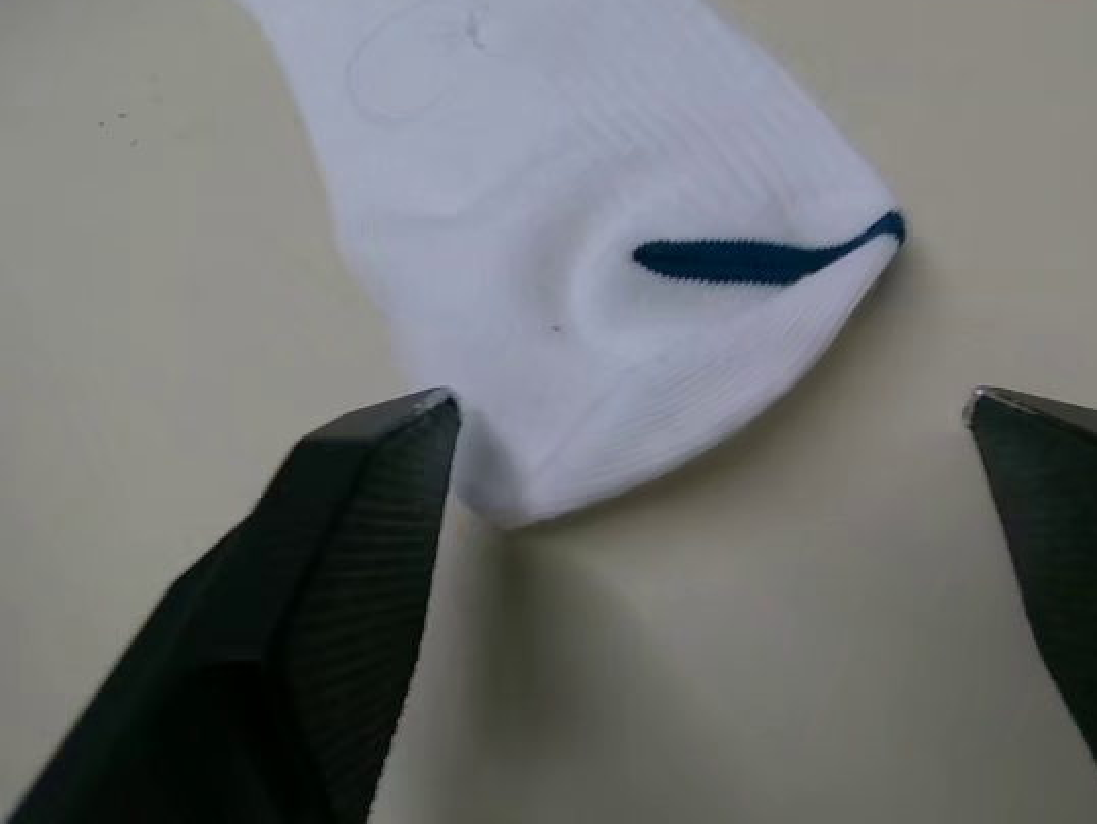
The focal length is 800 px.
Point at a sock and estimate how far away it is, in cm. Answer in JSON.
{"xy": [608, 231], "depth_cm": 12.2}
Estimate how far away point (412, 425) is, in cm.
8.4
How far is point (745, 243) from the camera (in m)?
0.117
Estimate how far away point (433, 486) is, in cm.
8.9
